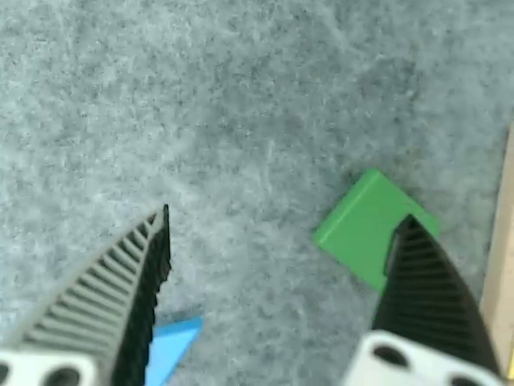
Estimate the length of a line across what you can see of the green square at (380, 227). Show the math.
Real span ≈ 3.3 cm
Endpoints: (347, 267), (407, 195)
Span in pixels = √((407 − 347)² + (267 − 195)²) = 94 px
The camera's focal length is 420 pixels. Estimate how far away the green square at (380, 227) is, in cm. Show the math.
Depth = focal length × real span ÷ span in pixels = 420 × 3.3 ÷ 94 = 14.7 cm
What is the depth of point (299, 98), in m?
0.146
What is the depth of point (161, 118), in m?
0.144
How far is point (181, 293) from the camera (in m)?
0.159
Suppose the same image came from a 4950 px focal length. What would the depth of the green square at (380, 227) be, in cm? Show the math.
Depth = focal length × real span ÷ span in pixels = 4950 × 3.3 ÷ 94 = 173.8 cm
